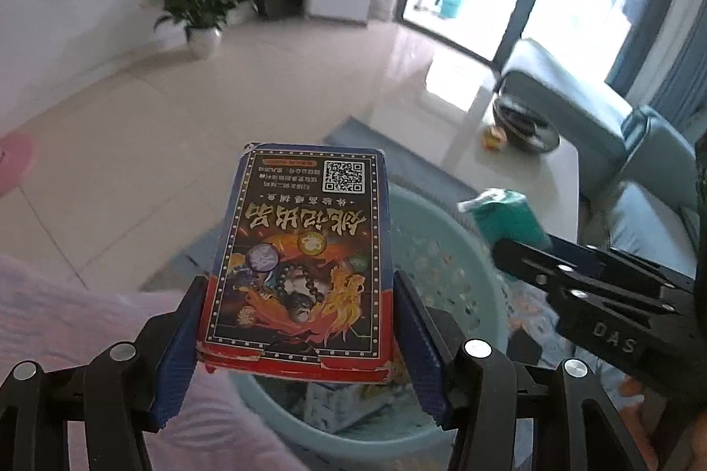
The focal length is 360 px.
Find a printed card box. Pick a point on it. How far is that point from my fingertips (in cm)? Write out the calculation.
Where the fingertips would meet: pixel (300, 285), depth ≈ 13.1 cm
Printed card box: pixel (302, 255), depth ≈ 11.1 cm
Ahead = object depth - fingertip depth = 11.1 - 13.1 = -2.0 cm
Right of the fingertips ≈ 0.0 cm
Down from the fingertips ≈ -1.5 cm
Straight-line distance = √(ahead² + right² + down²) = √((-2.0)² + 0.0² + (-1.5)²) = 2.5 cm
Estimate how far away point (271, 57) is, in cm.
187.5
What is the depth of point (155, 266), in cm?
95.0
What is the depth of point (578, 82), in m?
1.455
